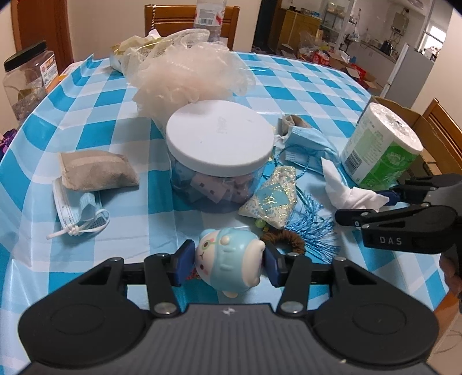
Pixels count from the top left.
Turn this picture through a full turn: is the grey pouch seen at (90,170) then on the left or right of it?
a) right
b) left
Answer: b)
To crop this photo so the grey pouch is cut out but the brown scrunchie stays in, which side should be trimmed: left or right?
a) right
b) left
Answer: b)
